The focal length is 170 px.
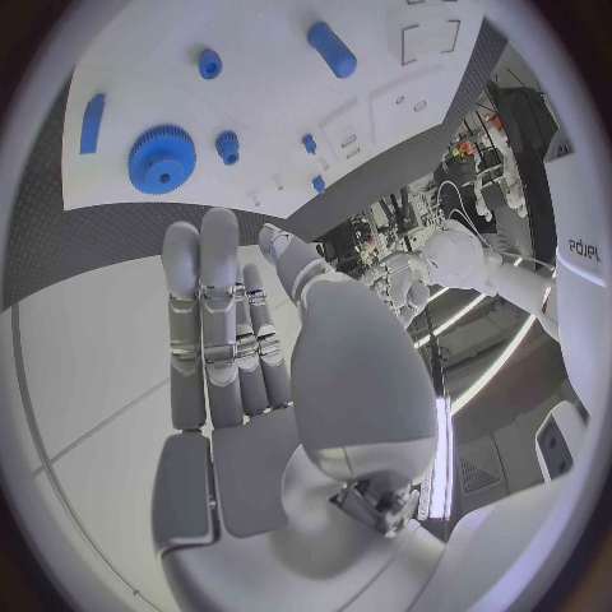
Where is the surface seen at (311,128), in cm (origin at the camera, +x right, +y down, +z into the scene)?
(1.4, -17.6, 16.8)

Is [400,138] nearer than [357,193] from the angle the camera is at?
Yes

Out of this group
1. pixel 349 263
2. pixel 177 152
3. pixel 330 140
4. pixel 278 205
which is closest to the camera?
pixel 177 152

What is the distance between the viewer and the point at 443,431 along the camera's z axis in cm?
44.9

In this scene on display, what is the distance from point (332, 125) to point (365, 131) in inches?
2.73

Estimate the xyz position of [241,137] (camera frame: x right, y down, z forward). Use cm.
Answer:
(-6.1, -14.1, 14.0)

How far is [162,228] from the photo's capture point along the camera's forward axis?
0.635ft

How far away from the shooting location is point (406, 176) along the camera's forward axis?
444 millimetres

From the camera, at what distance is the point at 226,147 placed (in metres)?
0.128

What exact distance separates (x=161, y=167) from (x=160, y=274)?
2.762 ft

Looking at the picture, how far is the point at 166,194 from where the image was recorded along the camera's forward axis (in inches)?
5.75

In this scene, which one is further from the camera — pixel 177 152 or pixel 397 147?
pixel 397 147

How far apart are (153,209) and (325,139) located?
0.238m

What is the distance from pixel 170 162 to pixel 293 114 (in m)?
0.128

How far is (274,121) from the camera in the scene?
140 mm

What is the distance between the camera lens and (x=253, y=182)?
22.2 centimetres

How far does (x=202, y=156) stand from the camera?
134 millimetres
